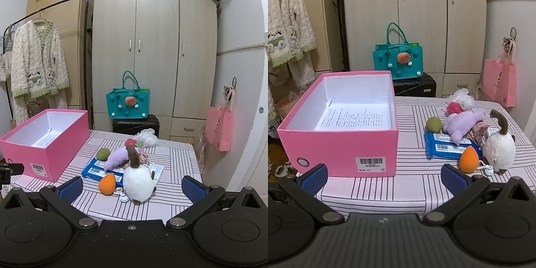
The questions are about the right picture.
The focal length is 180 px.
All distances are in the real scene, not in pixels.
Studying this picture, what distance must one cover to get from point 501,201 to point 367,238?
59mm

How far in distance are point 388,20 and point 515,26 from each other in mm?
845

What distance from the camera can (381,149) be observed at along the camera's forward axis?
0.900 feet

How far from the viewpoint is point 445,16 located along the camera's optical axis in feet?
3.32

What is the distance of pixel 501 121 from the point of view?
297 mm

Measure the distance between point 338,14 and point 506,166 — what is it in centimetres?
147.9

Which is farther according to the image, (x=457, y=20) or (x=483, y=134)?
(x=457, y=20)

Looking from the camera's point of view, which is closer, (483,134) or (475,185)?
(475,185)

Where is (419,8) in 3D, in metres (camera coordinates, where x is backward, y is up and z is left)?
(-0.957, 0.829, -0.139)

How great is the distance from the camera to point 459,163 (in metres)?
0.34

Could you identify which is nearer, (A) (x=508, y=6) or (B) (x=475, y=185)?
(B) (x=475, y=185)

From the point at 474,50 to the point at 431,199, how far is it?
129.7cm

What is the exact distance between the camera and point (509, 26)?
843 mm

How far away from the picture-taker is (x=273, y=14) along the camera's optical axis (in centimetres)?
58.6

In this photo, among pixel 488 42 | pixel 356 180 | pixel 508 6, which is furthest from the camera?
pixel 488 42

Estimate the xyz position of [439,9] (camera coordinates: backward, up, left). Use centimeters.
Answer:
(-97.5, 84.6, -28.3)

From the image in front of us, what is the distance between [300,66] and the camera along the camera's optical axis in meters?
1.04

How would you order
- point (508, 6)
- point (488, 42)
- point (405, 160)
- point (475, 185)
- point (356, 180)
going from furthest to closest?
point (488, 42) → point (508, 6) → point (405, 160) → point (356, 180) → point (475, 185)

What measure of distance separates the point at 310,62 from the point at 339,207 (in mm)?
1207

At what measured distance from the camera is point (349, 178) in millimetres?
315

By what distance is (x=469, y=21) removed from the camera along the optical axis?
41.30 inches

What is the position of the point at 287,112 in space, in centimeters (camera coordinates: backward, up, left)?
(-96.7, 13.6, 74.0)

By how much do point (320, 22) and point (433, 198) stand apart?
4.240 ft
